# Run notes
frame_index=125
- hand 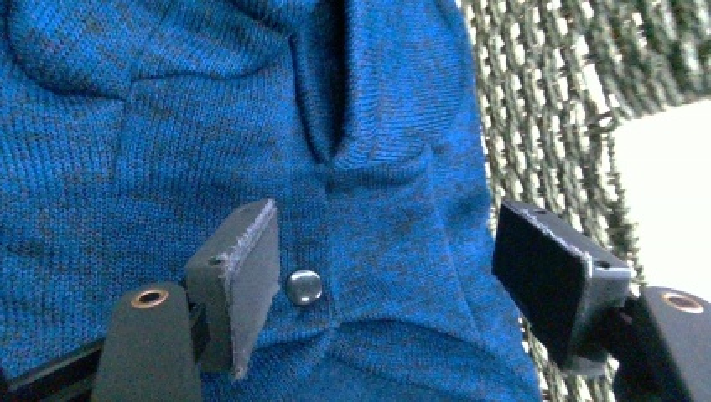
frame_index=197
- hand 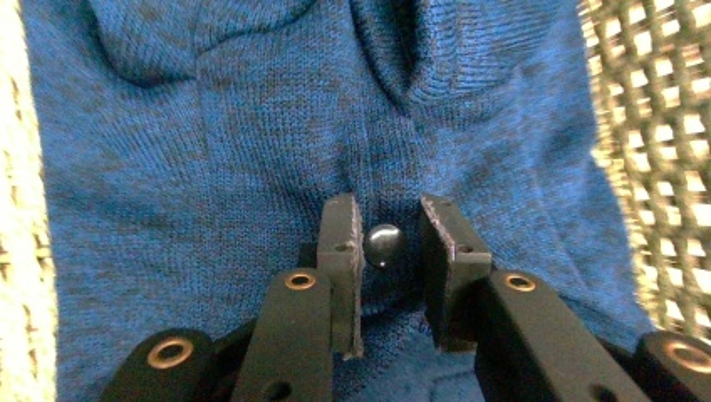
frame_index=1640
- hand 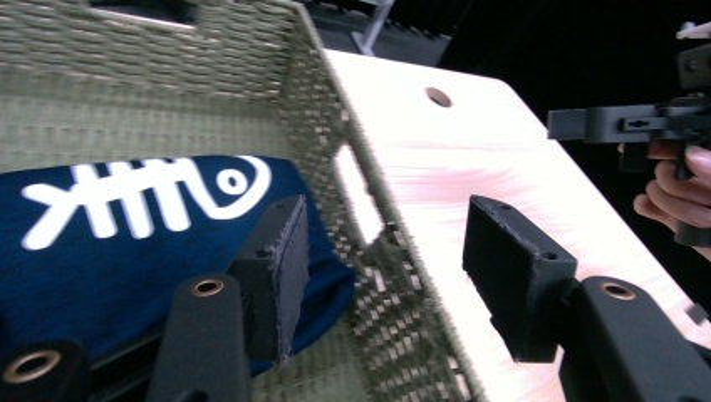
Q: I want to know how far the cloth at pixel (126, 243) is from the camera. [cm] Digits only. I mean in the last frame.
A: 21.1
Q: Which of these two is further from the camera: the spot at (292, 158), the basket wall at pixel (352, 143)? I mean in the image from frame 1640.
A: spot at (292, 158)
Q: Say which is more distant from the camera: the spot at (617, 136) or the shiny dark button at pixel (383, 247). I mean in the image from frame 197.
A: spot at (617, 136)
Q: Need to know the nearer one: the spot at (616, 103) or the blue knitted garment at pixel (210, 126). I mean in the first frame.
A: blue knitted garment at pixel (210, 126)
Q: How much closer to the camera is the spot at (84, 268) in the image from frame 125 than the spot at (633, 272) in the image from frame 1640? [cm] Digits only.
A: 42.0
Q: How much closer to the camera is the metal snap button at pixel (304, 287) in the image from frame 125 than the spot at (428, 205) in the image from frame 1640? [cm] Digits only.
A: 29.9
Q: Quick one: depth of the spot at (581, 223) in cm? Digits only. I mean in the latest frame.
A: 54.3
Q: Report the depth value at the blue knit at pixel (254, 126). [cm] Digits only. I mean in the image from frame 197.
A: 10.1
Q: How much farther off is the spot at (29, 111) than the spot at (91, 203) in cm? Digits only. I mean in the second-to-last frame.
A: 2.8
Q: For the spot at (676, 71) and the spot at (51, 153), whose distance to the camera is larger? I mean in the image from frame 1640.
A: spot at (676, 71)
